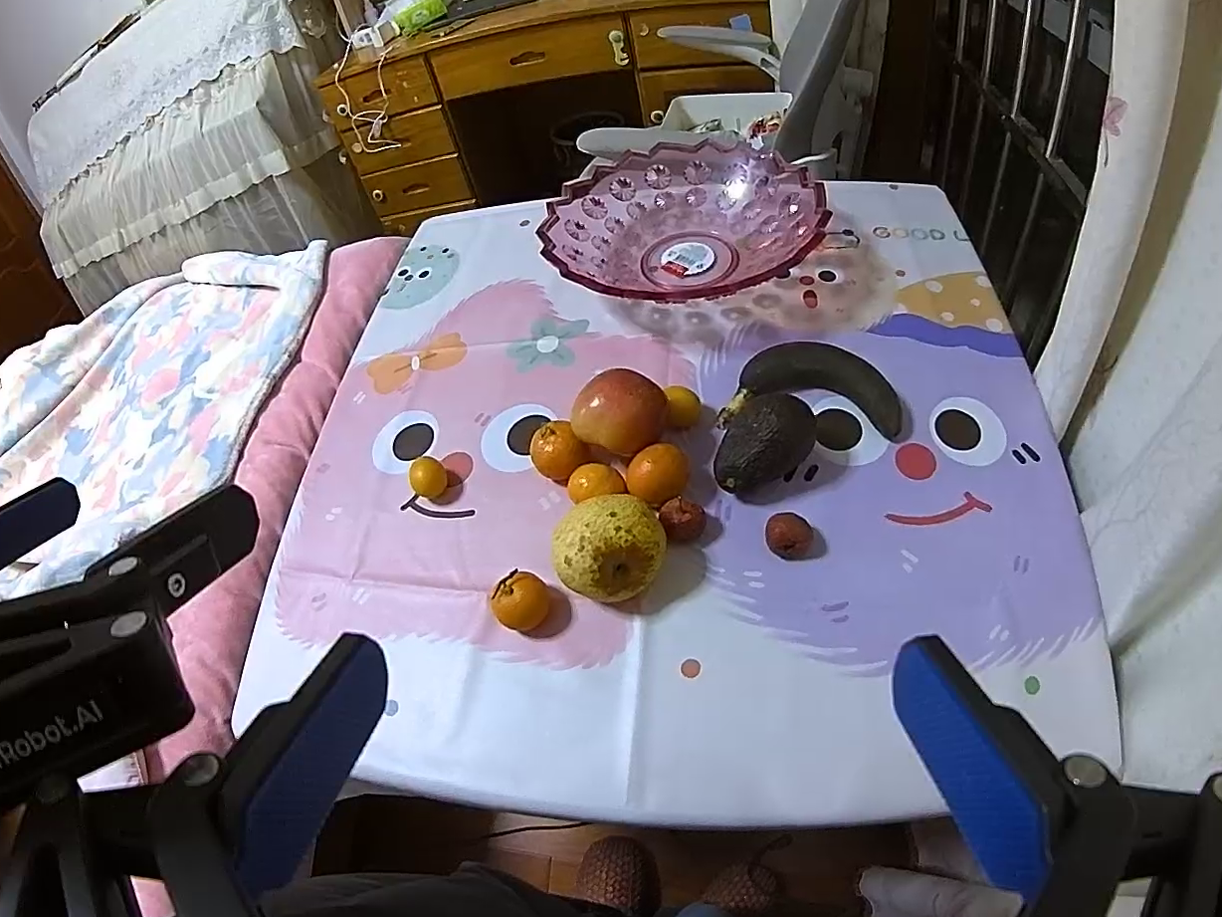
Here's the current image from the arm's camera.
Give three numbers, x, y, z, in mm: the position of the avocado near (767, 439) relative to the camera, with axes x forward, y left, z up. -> (397, -84, 15)
